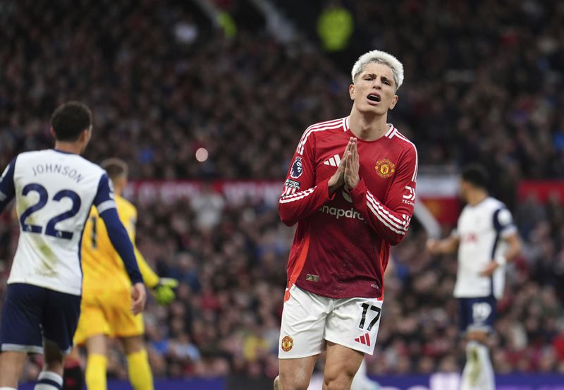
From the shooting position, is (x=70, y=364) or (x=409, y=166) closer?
(x=409, y=166)

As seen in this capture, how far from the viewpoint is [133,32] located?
136 feet

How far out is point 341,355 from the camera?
12094mm

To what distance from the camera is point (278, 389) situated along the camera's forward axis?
12.3 meters

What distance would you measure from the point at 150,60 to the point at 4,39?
18.8ft

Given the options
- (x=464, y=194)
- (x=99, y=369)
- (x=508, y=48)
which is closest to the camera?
(x=99, y=369)

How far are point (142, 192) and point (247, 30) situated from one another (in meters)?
16.0

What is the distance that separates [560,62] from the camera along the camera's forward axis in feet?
162

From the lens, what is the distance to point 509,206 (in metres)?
40.9

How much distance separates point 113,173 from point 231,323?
12.3m

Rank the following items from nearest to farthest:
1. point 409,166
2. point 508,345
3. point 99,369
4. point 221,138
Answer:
point 409,166
point 99,369
point 508,345
point 221,138

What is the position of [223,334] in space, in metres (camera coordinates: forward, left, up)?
(29.41, 0.88, -2.11)

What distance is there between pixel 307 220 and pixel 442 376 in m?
12.4

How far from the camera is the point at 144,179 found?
34.5 metres

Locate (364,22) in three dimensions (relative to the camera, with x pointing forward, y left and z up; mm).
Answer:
(49531, -2109, 4397)

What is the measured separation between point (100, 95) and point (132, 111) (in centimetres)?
82

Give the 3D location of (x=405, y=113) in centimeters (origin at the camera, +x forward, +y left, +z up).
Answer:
(4534, -287, 191)

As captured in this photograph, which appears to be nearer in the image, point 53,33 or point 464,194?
point 464,194

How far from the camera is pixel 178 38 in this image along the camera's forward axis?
43.6m

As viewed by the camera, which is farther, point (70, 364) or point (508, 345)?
point (508, 345)

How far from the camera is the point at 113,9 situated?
134ft

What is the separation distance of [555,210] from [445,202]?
2428 millimetres

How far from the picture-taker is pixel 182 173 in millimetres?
35781
